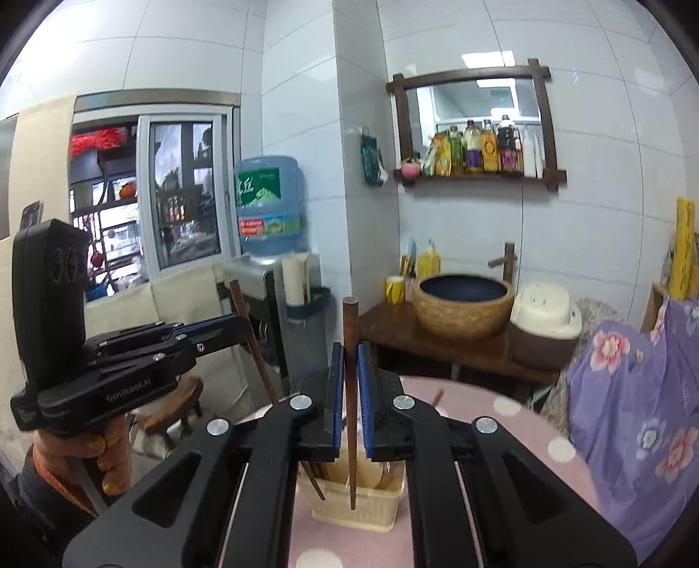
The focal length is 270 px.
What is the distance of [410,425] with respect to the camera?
0.234 feet

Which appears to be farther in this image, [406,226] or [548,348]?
[406,226]

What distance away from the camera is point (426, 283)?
3.342ft

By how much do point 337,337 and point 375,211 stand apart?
572 millimetres

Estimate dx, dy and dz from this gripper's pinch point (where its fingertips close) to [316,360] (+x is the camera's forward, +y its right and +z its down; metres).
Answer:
(1.065, -0.155, 0.322)

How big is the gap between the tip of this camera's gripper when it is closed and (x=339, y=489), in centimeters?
24.0

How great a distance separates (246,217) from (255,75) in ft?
2.697

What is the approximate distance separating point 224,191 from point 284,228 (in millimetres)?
400

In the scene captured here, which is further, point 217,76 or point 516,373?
point 217,76

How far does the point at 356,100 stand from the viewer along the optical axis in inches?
35.88

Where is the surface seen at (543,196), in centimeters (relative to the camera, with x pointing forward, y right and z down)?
(83.4, 77.6, -34.5)

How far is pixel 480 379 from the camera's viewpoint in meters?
0.875

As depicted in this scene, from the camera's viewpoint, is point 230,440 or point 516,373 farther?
point 516,373

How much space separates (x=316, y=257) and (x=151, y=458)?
38.10 inches

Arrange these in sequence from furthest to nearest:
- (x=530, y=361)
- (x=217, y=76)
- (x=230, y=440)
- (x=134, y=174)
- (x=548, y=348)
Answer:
(x=217, y=76) → (x=134, y=174) → (x=530, y=361) → (x=548, y=348) → (x=230, y=440)

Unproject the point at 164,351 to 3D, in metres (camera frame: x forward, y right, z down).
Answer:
(0.108, -0.093, 0.034)

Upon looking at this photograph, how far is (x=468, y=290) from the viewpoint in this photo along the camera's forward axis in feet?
3.337

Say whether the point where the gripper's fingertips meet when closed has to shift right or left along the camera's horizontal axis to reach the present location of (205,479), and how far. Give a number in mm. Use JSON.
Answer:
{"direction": "left", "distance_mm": 37}

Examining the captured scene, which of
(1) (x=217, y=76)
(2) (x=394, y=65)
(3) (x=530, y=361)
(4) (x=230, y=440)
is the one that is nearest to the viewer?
(4) (x=230, y=440)

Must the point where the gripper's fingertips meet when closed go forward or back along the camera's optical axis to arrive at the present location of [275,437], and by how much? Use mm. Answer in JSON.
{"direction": "back", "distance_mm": 66}

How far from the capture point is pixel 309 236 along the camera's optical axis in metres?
1.107

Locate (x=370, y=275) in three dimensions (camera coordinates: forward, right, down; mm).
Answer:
(1139, 86, -27)

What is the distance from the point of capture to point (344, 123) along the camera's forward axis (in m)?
0.882

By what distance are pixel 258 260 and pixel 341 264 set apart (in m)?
0.327

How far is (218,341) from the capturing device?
0.475ft

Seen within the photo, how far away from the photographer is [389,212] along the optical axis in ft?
3.942

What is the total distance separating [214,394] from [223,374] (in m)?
0.120
